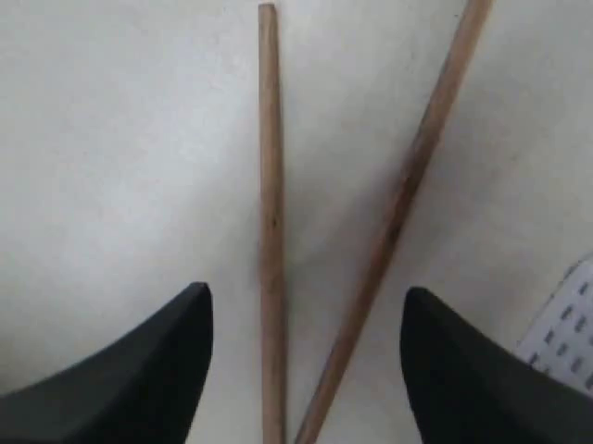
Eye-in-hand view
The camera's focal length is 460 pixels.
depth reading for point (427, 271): 144 mm.
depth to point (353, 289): 150 mm.
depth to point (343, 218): 143 mm.
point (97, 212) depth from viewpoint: 146 mm.
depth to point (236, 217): 145 mm.
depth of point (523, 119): 132 mm.
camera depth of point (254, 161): 140 mm.
